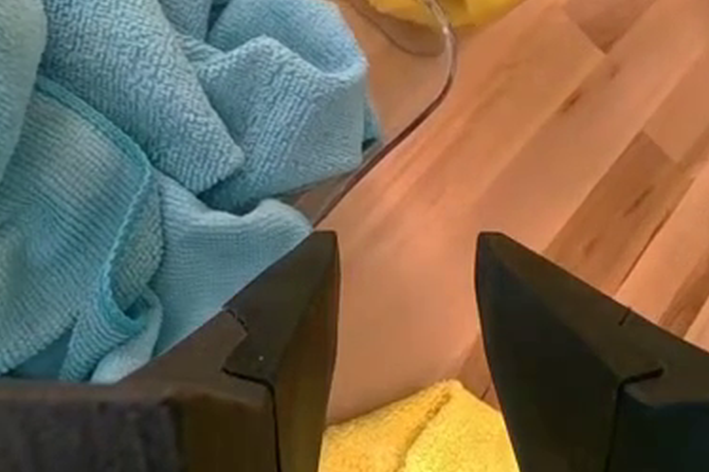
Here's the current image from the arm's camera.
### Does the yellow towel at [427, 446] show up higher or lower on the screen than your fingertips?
lower

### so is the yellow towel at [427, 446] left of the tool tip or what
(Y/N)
N

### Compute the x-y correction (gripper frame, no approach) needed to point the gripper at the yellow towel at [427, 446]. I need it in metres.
right 0.017 metres, down 0.138 metres

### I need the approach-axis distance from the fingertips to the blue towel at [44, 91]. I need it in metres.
0.065 metres

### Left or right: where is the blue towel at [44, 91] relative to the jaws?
left

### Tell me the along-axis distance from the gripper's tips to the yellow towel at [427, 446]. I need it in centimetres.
9.6 centimetres

